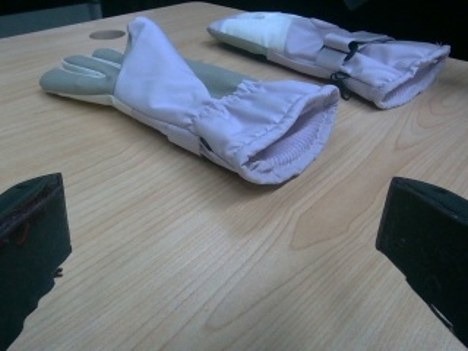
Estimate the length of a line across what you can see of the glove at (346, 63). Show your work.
True size ≈ 23.7 cm
Edges: (212, 36), (431, 80)
Size in pixels = √((431 − 212)² + (80 − 36)²) = 223 px
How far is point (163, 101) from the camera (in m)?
0.216
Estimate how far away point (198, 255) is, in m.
0.155
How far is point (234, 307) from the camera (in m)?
0.134
